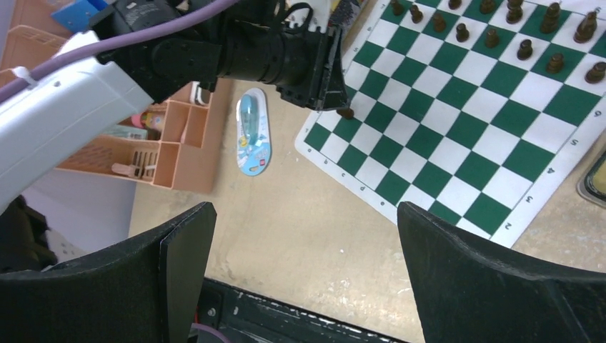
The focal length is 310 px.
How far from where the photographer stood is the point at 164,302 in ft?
0.320

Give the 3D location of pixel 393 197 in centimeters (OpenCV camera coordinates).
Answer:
(11.5, 2.8, 42.4)

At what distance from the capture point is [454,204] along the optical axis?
38.1 cm

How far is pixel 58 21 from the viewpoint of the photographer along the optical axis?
618 mm

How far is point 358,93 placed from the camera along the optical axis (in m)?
0.473

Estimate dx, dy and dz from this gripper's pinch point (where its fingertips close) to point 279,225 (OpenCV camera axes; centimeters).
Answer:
(-4.7, 6.6, 37.1)

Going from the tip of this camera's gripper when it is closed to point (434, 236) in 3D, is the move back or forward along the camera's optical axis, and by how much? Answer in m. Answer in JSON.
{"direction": "back", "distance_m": 0.044}

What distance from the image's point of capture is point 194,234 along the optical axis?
0.400 ft

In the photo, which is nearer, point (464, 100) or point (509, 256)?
point (509, 256)

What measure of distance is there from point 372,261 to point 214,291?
1.016 ft

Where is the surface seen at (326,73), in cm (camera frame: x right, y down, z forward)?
(2.0, -11.9, 36.1)

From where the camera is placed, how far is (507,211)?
351 mm

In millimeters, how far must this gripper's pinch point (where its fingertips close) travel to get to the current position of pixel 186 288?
62

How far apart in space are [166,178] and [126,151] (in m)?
0.248

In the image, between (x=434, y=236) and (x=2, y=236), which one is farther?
(x=2, y=236)

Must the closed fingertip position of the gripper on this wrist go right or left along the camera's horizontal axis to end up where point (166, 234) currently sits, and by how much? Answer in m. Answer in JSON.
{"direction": "left", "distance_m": 0.045}

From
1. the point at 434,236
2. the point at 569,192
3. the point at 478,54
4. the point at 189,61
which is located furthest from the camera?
the point at 478,54

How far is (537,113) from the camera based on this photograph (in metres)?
0.347

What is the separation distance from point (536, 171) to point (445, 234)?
32.0 cm

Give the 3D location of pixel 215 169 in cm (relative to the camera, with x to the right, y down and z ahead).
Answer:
(-18.7, -1.4, 62.2)

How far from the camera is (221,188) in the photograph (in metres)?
0.607

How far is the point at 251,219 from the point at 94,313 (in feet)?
1.623

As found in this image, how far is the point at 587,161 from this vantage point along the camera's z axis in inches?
12.55

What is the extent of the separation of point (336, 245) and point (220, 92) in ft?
1.231

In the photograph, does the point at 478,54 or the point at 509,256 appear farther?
the point at 478,54

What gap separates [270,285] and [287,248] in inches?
2.78

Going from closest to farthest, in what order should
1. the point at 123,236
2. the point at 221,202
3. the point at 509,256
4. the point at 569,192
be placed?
1. the point at 509,256
2. the point at 569,192
3. the point at 221,202
4. the point at 123,236
